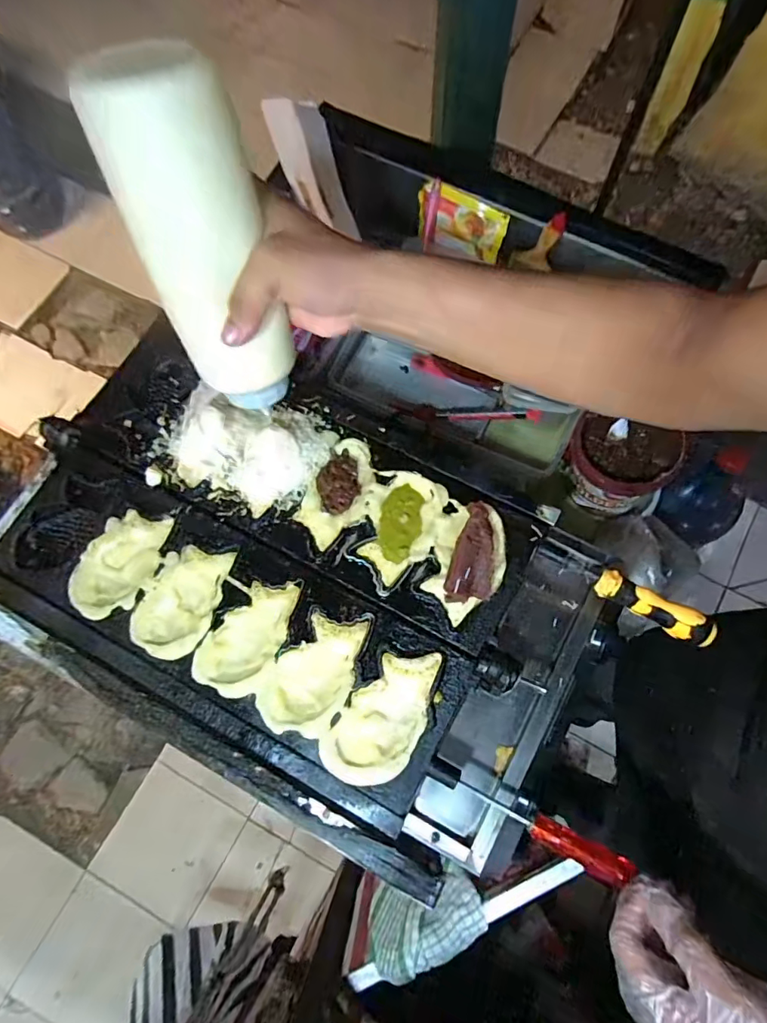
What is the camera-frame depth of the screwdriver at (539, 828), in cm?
44.6
